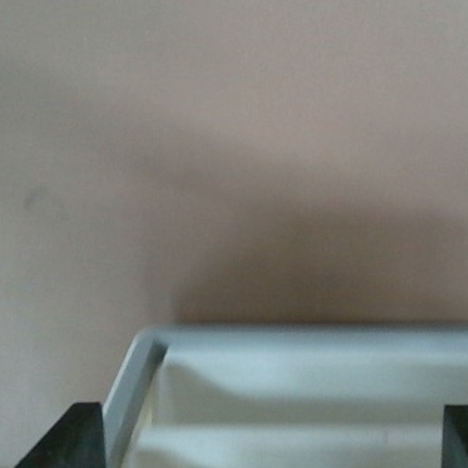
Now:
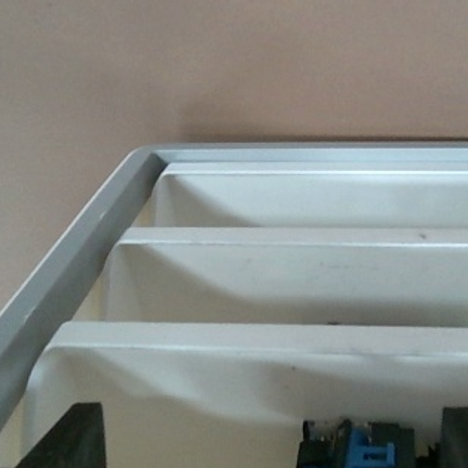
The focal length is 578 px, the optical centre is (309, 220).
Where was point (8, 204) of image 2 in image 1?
[12, 369]
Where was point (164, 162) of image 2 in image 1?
[164, 347]
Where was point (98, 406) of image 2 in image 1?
on the gripper
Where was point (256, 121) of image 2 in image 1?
[241, 307]
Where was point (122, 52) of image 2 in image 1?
[127, 253]
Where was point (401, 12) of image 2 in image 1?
[364, 229]
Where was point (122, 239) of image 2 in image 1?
[136, 442]
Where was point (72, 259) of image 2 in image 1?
out of view
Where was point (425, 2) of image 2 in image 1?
[383, 222]
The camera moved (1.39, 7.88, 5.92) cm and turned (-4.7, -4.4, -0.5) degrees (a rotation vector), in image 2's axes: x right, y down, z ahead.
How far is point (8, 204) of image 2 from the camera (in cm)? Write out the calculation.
In image 1: (12, 369)
Lens distortion: small
With the camera's turn undone = (12, 369) rotated by (4.7, 4.4, 0.5) degrees = (70, 313)
Disparity in y = 313 - 204 = 109 px
Pixels from centre = 313 - 220 = 93 px
Depth = (focal length * move down - pixels from centre * move ahead) / disparity = (578 * 7.88 - 93 * 5.92) / 109 = (4554.64 - 550.56) / 109 = 4004.08 / 109 = 36.7 cm
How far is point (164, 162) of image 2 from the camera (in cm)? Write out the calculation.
In image 1: (164, 347)
Lens distortion: small
With the camera's turn undone = (164, 347) rotated by (4.7, 4.4, 0.5) degrees = (211, 295)
Disparity in y = 295 - 162 = 133 px
Pixels from centre = 295 - 220 = 75 px
Depth = (focal length * move down - pixels from centre * move ahead) / disparity = (578 * 7.88 - 75 * 5.92) / 133 = (4554.64 - 444) / 133 = 4110.64 / 133 = 30.9 cm
